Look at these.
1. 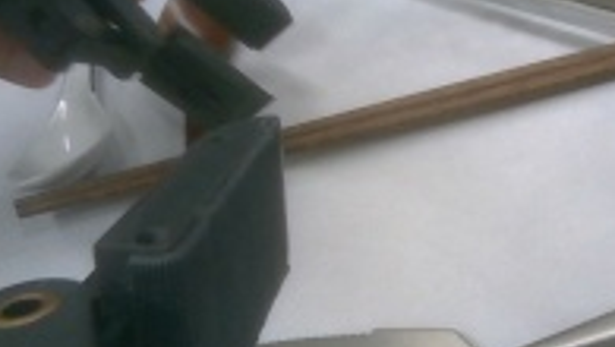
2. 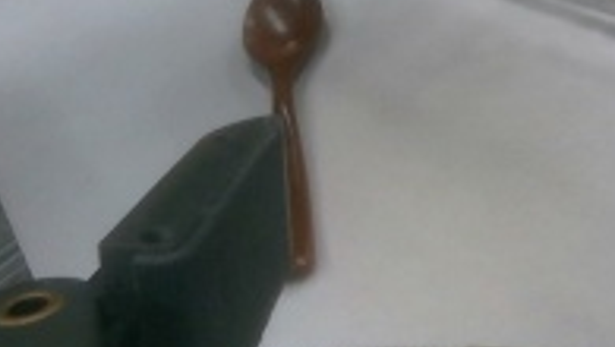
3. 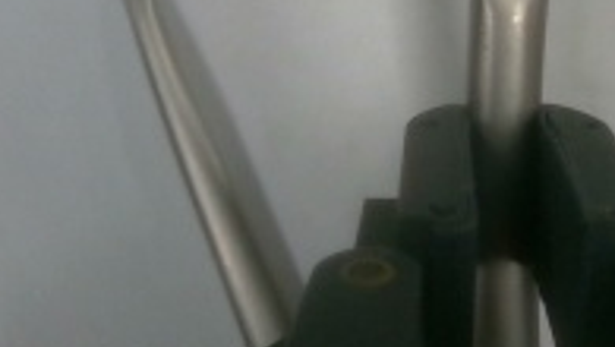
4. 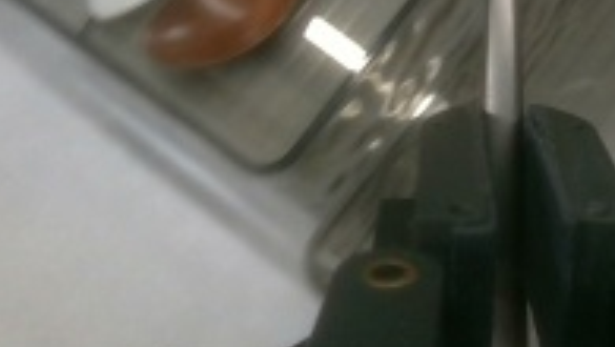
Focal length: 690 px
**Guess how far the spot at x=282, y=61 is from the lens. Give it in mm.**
278 millimetres.

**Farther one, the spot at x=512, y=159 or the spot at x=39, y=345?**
The spot at x=39, y=345.

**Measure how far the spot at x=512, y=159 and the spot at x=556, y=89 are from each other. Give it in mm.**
164 millimetres.

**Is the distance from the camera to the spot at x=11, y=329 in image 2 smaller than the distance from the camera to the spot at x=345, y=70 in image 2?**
Yep.

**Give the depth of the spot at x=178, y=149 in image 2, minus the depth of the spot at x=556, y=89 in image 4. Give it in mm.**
76 millimetres.

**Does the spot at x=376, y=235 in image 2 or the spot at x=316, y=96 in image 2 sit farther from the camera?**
The spot at x=316, y=96 in image 2.

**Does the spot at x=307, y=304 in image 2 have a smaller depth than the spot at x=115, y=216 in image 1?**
Yep.

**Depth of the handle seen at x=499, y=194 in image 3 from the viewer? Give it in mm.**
88 millimetres.

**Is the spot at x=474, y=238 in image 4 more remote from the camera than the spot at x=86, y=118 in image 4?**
Nope.

